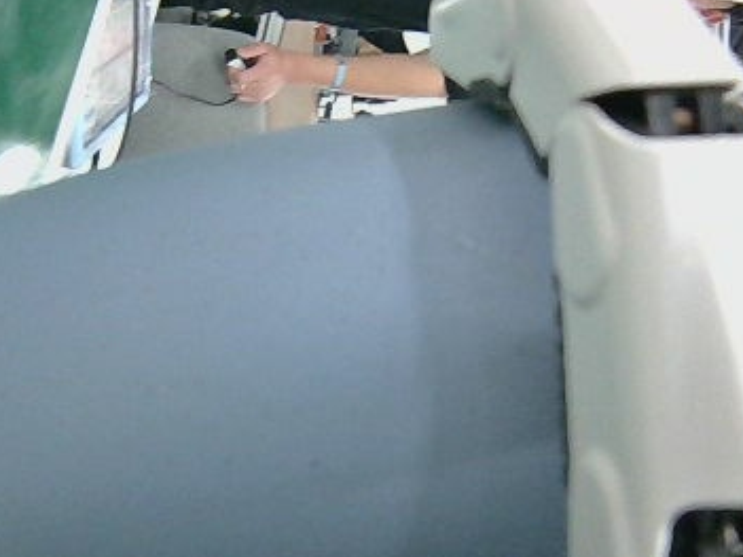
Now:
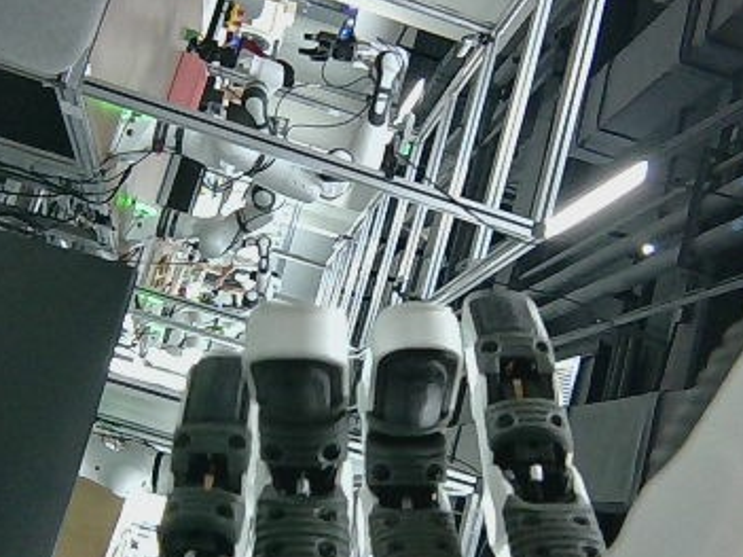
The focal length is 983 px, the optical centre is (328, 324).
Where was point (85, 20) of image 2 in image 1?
hidden
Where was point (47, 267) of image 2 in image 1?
hidden
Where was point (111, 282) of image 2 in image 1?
hidden
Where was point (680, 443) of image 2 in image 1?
on the gripper
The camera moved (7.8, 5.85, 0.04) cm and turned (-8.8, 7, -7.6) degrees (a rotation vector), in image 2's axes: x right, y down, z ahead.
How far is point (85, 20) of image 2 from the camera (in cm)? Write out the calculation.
In image 1: hidden, so can't triangulate
Depth ≈ 160.4 cm
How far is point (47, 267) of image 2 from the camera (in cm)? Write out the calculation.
In image 1: hidden, so can't triangulate
Depth ≈ 64.4 cm
